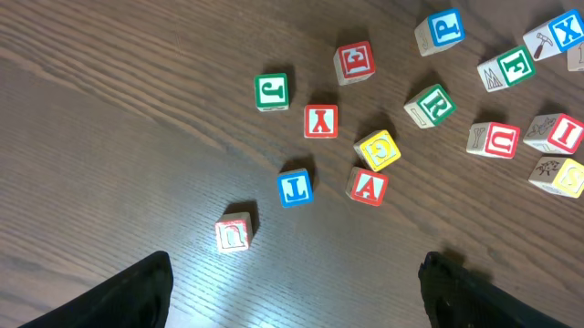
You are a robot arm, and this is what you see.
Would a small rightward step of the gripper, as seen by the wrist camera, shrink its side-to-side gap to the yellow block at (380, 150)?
yes
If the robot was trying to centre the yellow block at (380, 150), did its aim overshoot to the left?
yes
